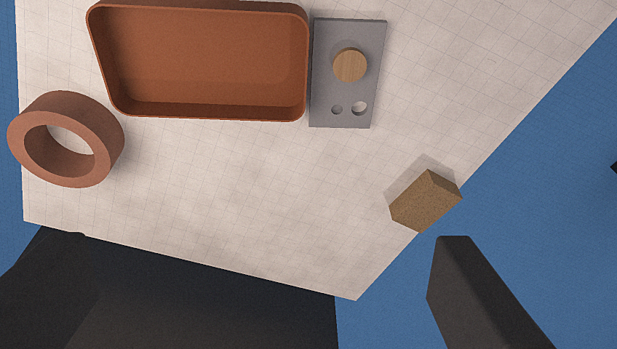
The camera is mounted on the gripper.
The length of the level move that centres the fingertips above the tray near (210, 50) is 11.6 centimetres.
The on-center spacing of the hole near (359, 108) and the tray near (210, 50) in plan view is 18.1 centimetres.
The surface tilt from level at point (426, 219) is 0°.
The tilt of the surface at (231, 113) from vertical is 0°.
